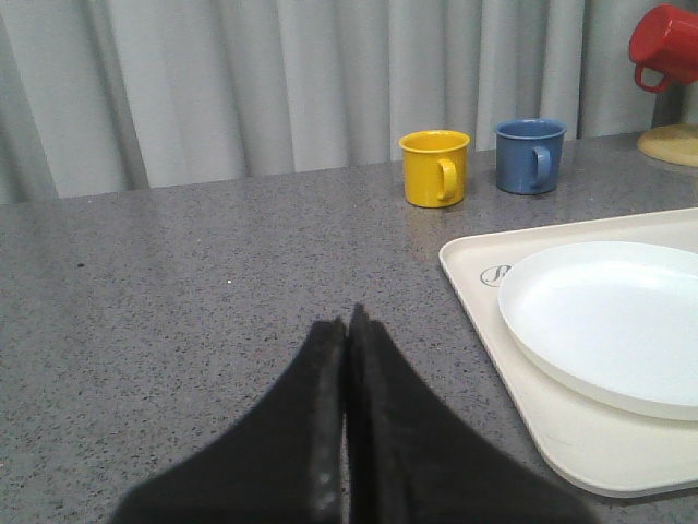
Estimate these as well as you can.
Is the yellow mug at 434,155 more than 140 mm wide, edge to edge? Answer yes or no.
No
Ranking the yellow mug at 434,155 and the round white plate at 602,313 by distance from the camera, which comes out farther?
The yellow mug
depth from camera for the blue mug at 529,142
56.3 cm
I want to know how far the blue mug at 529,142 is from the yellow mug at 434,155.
10.3 cm
